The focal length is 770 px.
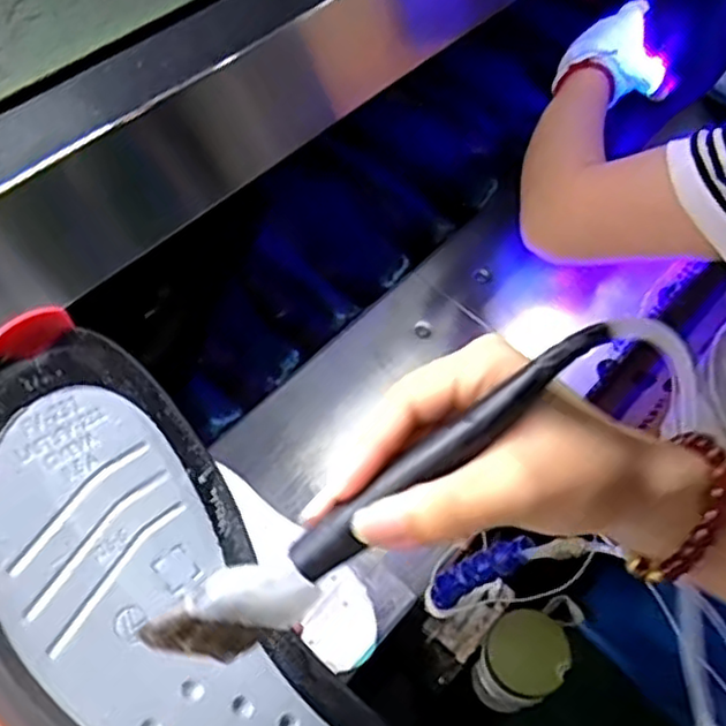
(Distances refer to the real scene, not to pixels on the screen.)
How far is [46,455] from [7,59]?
214 mm

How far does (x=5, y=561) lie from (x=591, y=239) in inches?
20.41

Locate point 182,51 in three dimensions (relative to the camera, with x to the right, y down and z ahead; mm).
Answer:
(-92, -159, 394)

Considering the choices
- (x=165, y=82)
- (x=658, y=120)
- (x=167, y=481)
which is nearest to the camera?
(x=167, y=481)

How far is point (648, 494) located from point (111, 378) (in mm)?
218

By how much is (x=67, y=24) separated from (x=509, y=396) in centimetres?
31.7

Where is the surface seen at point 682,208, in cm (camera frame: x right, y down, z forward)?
(24.4, -11.8, 59.1)

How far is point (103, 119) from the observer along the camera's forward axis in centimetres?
36.3

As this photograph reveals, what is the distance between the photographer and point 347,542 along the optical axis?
250mm

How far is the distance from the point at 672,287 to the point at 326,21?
483mm

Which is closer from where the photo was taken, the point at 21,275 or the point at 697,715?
the point at 697,715

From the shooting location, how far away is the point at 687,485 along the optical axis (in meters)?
0.28

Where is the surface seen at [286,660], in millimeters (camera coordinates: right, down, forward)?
(-32, 123, 321)

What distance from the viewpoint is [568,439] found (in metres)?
0.26

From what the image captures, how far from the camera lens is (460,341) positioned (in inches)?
33.16

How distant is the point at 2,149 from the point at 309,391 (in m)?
0.48

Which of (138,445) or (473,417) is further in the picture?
(138,445)

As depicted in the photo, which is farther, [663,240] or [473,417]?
[663,240]

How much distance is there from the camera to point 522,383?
251 millimetres

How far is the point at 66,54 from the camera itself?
398mm

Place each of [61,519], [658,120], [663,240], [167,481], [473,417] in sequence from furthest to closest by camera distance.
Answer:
[658,120] → [663,240] → [167,481] → [61,519] → [473,417]

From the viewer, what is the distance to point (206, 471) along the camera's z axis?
0.34 metres

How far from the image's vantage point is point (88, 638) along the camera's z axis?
29.2 cm
